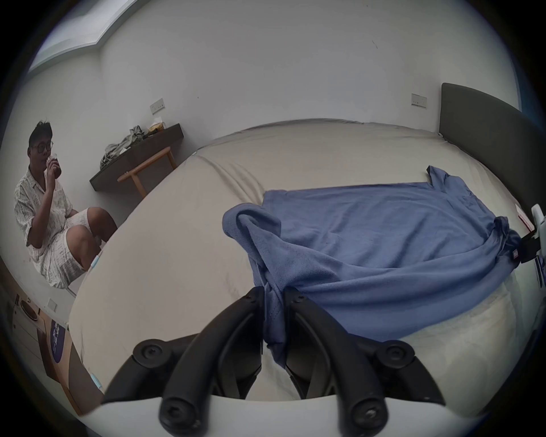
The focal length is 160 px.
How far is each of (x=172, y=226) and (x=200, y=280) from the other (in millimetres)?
213

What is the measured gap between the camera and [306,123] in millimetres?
1006

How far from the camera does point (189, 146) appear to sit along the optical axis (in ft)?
4.10

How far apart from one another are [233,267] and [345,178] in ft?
1.15

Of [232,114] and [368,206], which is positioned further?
[232,114]

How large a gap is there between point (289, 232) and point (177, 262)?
23.3 cm

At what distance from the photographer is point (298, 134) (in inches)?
31.20

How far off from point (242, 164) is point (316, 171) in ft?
0.94

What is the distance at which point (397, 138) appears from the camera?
2.018ft

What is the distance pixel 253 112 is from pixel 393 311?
4.272 ft

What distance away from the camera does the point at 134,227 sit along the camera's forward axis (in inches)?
16.84

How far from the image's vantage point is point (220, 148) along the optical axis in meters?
0.85

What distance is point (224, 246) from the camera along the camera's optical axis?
0.968 feet

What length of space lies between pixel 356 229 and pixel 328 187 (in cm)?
15.0

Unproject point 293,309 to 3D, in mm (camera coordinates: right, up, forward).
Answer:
(11, -49, 78)

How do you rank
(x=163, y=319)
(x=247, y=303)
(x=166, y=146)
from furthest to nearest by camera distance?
(x=166, y=146) > (x=163, y=319) > (x=247, y=303)

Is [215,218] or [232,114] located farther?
[232,114]

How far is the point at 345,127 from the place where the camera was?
83.8 centimetres

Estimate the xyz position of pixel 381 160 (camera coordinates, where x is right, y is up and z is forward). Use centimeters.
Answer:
(37.1, 20.2, 45.0)

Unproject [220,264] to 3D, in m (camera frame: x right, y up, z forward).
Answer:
(-0.092, -0.079, 0.266)

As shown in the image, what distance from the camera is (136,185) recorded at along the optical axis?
73.0cm

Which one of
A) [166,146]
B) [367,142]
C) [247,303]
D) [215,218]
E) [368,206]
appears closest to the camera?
[247,303]

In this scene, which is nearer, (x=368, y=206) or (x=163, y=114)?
(x=368, y=206)
